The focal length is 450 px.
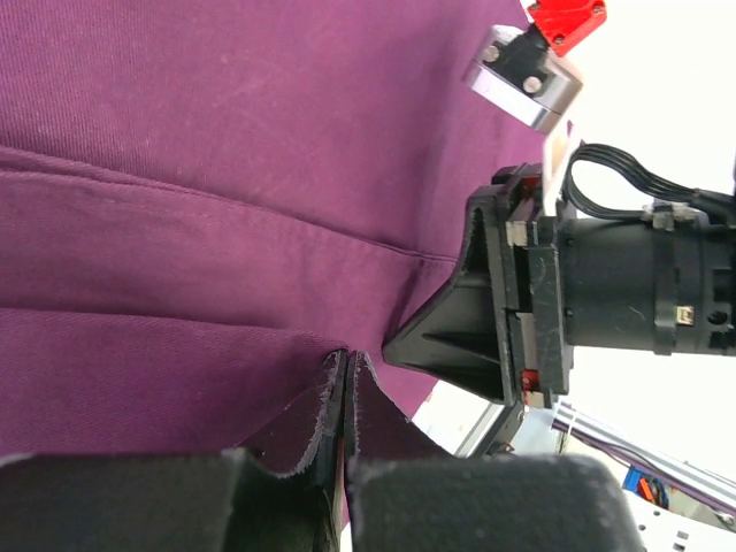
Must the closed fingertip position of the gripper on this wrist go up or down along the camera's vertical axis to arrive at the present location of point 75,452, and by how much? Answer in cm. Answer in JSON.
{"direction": "down", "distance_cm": 2.3}

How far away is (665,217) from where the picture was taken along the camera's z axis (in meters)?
0.167

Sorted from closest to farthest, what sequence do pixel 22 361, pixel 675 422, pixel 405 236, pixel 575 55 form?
pixel 22 361 → pixel 575 55 → pixel 405 236 → pixel 675 422

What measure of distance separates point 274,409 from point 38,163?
116 mm

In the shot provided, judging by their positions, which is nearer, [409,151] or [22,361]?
[22,361]

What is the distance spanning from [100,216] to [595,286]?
0.553 ft

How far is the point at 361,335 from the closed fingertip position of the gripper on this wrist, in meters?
0.079

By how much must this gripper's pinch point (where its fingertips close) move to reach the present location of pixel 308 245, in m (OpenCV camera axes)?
(-0.017, -0.038, 0.024)

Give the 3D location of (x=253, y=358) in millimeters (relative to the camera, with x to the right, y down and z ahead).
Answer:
(-44, 28, 162)

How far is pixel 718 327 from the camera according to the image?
0.157 meters

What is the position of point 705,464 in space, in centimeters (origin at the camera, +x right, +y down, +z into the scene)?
(49.6, 27.7, 66.6)

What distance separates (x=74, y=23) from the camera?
0.340ft

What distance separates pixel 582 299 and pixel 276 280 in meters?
0.119

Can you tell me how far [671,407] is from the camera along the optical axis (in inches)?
25.69

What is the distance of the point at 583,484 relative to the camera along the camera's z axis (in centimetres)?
3.2

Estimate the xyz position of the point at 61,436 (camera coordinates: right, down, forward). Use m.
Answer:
(-0.084, 0.042, 0.119)

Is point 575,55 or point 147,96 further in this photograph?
point 575,55

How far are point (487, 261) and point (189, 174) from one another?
12.5 cm

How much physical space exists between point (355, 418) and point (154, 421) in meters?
0.084

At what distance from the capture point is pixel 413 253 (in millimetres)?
242

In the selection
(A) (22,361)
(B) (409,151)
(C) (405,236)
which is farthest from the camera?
(C) (405,236)

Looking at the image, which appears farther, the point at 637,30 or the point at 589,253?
the point at 637,30

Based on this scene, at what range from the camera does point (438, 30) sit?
20.8 cm

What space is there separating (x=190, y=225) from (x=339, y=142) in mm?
76

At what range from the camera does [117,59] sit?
0.370ft

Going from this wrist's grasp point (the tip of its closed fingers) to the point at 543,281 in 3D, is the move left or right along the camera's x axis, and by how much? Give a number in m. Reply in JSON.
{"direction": "right", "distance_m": 0.072}

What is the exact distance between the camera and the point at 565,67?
0.152 meters
